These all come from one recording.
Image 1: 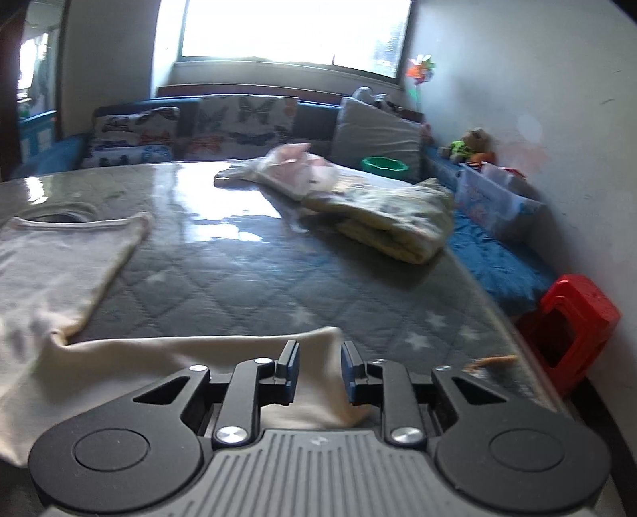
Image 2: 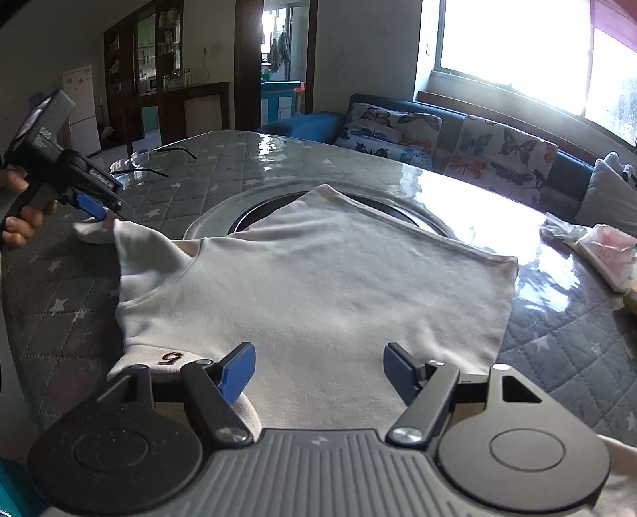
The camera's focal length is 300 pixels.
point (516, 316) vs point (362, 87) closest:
Point (516, 316)
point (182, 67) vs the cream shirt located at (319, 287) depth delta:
250.6 cm
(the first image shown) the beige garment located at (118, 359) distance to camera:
16.7 cm
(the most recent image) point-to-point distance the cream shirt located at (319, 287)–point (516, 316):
20.1 cm
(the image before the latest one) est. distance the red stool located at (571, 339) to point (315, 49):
298.0 cm
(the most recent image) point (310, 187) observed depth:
46.3 cm
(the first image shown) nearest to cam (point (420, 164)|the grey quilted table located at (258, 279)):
The grey quilted table located at (258, 279)
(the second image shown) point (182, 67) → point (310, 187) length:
358.0 cm
